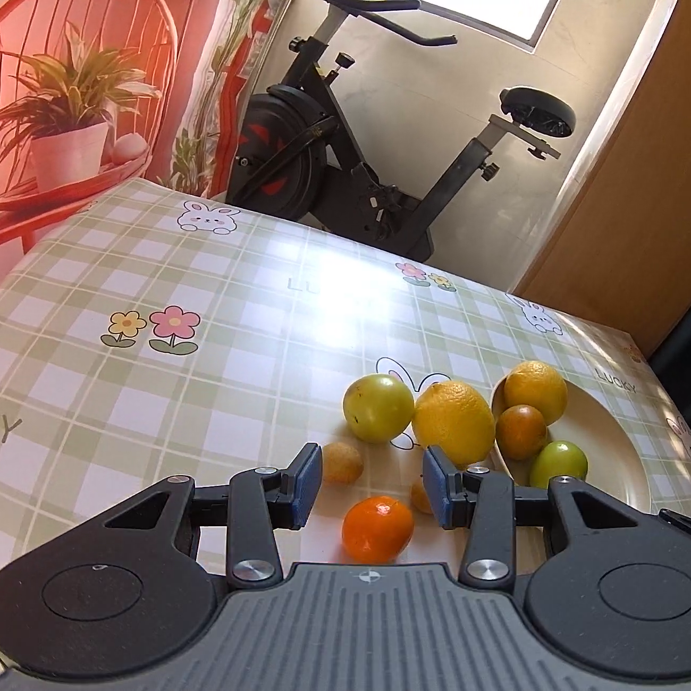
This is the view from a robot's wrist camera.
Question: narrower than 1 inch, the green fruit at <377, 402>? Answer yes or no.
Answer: no

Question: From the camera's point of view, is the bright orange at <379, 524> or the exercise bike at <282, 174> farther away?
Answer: The exercise bike, I'd say.

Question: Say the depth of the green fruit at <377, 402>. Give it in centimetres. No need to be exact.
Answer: Estimated at 25 centimetres.

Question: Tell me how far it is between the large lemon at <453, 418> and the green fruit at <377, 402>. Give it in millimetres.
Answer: roughly 50 millimetres

